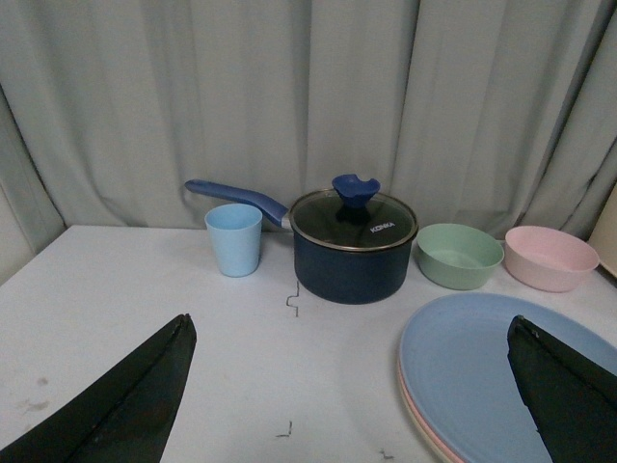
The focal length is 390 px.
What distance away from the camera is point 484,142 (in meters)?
0.54

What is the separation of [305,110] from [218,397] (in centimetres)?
36.6

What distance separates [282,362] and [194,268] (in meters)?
0.22

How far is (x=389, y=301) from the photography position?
1.655 ft

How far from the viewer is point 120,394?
0.07 metres

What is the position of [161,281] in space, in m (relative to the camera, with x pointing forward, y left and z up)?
(0.531, 0.203, -0.061)

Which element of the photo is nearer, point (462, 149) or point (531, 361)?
point (531, 361)

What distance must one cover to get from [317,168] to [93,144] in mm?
326

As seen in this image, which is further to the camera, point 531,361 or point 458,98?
point 458,98

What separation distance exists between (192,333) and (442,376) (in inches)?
13.85

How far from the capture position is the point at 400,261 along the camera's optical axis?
0.48 metres

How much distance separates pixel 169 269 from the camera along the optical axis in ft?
1.81

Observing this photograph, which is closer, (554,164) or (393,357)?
(393,357)

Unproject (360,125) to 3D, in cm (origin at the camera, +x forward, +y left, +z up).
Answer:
(52.4, -7.0, 15.2)

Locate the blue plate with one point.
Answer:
(482,371)

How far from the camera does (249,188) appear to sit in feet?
1.92

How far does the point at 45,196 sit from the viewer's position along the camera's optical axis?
599mm

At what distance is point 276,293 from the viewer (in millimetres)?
514
